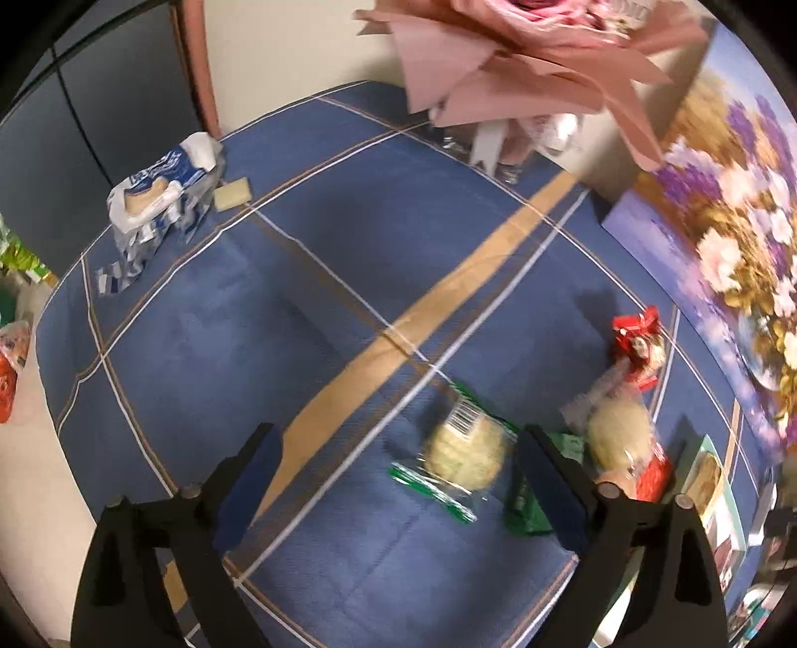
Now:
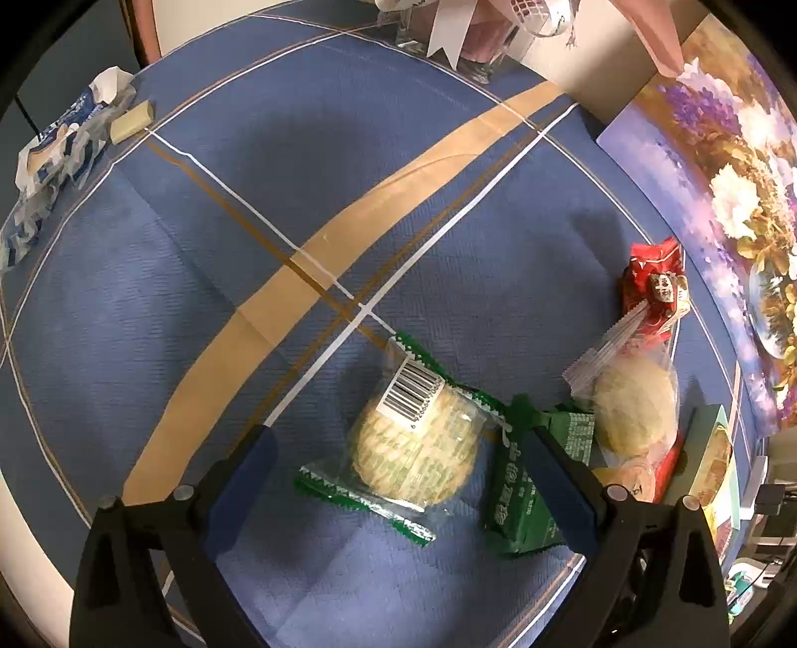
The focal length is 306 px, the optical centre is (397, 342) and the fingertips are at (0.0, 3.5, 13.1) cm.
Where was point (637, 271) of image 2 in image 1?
[619, 336]
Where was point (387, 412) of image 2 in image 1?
[451, 429]
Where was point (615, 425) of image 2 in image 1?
[601, 446]
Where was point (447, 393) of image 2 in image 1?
[486, 419]
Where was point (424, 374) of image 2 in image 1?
[472, 407]
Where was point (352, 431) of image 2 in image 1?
[429, 440]
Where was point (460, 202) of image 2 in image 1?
[496, 293]
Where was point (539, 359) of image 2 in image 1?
[547, 401]
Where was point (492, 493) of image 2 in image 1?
[514, 489]
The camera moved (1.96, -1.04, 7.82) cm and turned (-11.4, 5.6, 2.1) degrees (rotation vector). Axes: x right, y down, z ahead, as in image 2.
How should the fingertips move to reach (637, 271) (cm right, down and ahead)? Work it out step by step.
Same point in image 1: (619, 336)
Lens distortion: too large to triangulate
Depth by eye ≈ 13.7 cm
Right of the camera ≈ 14.3 cm
Down from the camera ≈ -4.2 cm
Offset = (right, down, depth) − fingertips = (14.3, -4.2, 13.7) − (0.0, 3.5, 13.1) = (14.3, -7.7, 0.6) cm
Between the fingers? no
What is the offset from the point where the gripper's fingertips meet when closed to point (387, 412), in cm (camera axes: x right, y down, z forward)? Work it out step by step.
Same point in image 1: (451, 429)
Lens distortion: small
Corrected for the turn = (451, 429) rotated by (11.4, -5.6, -2.1) degrees = (421, 364)
Parallax in y = 364 − 412 = -48 px
Pixels from centre = 364 − 342 = 22 px
Depth = (focal length × move down − pixels from centre × move ahead) / parallax = (306 × (-1.04) − 22 × 7.82) / (-48) = (-318.24 − 172.04) / (-48) = -490.28 / (-48) = 10.2 cm
Right of the camera = (x − centre x) × depth / focal length = (387 − 397) × 10.2 / 306 = -0.3 cm
Down from the camera = (y − centre y) × depth / focal length = (412 − 342) × 10.2 / 306 = 2.3 cm
Offset = (right, down, depth) − fingertips = (-0.3, 2.3, 10.2) − (0.0, 3.5, 13.1) = (-0.3, -1.2, -2.9) cm
Between the fingers? maybe
